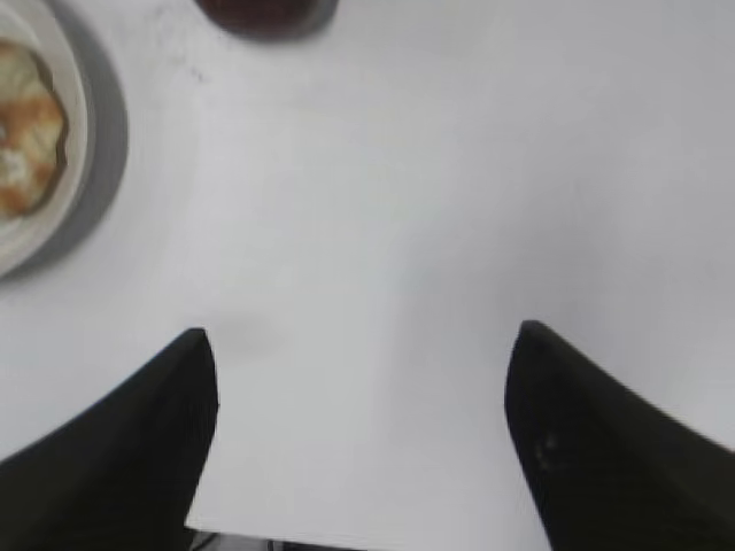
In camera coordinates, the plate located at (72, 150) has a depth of three hundred eighteen millimetres.
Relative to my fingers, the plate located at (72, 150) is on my left.
